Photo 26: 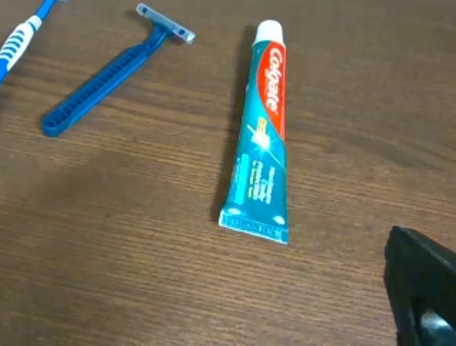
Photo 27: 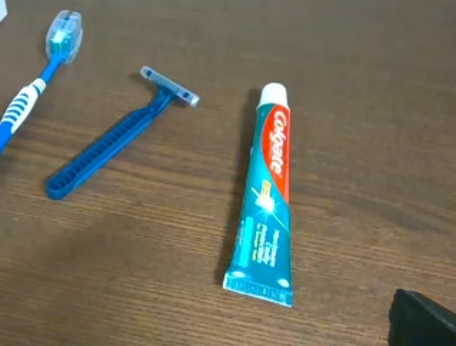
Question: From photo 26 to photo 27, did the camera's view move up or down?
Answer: up

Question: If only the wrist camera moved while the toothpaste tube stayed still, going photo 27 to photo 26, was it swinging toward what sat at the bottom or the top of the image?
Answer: the bottom

